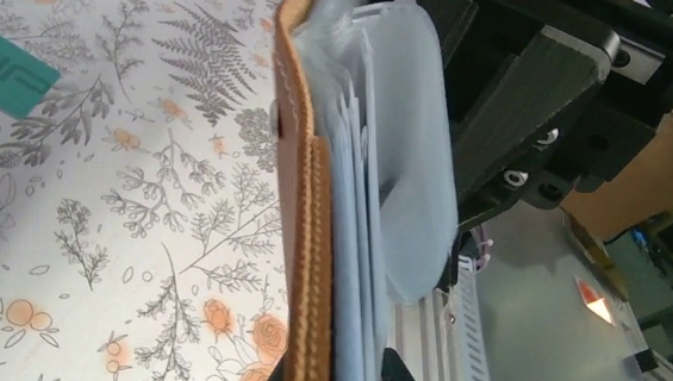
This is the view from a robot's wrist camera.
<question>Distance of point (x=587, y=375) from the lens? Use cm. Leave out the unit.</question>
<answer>61.4</answer>
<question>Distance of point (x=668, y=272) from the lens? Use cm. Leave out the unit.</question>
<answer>475.1</answer>
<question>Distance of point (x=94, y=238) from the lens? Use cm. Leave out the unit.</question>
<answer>28.5</answer>
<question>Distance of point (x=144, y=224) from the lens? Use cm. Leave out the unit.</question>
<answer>31.2</answer>
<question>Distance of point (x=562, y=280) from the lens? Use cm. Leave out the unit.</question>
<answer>74.0</answer>
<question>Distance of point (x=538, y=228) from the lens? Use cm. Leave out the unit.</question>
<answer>79.1</answer>
